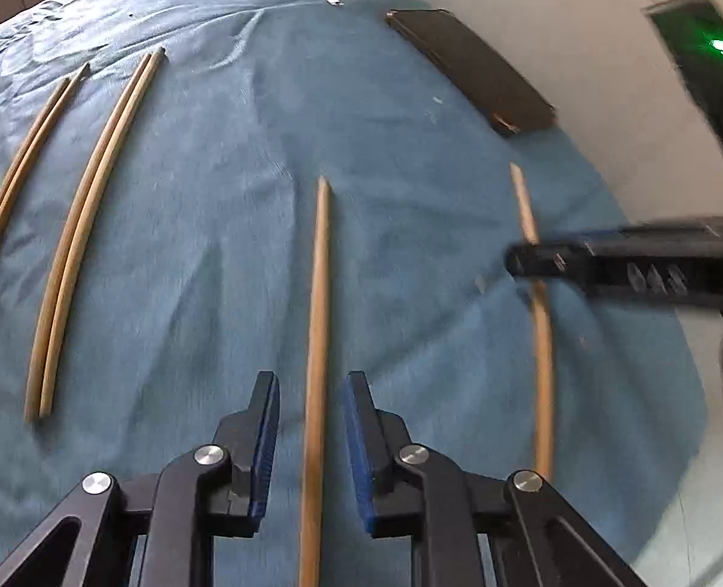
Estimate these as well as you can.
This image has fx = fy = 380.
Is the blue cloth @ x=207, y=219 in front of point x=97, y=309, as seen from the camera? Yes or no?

No

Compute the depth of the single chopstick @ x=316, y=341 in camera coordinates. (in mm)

148 millimeters

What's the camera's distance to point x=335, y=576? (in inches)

4.5 inches

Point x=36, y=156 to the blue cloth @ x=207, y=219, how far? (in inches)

4.9 inches

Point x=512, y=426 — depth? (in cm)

15.6 centimeters

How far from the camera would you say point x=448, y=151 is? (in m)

0.213 meters

